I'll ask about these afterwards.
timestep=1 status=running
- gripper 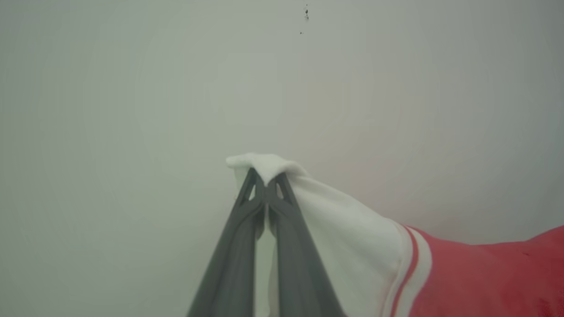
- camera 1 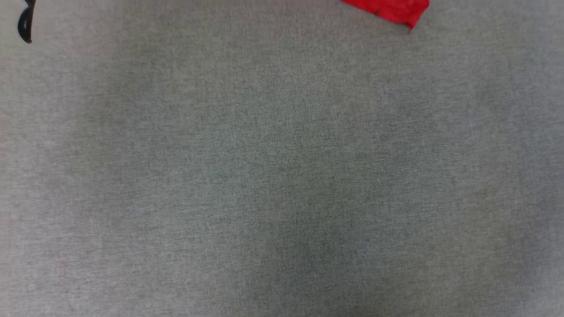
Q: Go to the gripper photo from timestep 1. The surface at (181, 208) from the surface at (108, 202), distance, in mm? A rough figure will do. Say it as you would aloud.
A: Seventy-seven millimetres
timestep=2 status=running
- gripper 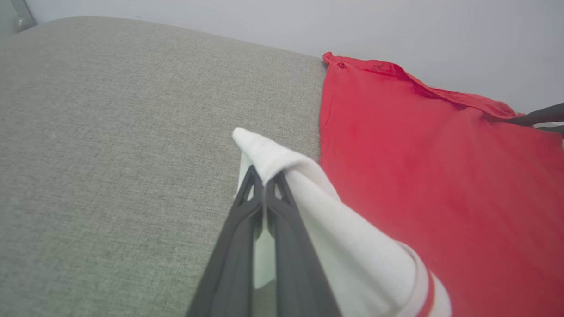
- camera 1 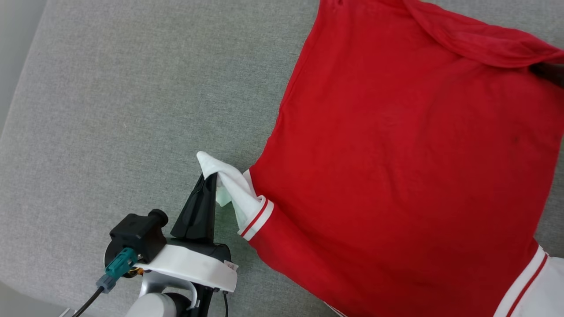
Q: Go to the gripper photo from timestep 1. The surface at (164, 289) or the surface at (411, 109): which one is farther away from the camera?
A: The surface at (411, 109)
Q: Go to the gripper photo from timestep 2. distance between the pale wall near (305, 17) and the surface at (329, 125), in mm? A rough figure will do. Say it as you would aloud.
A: Three hundred fifty-two millimetres
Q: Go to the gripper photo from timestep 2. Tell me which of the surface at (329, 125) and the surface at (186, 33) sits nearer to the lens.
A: The surface at (329, 125)
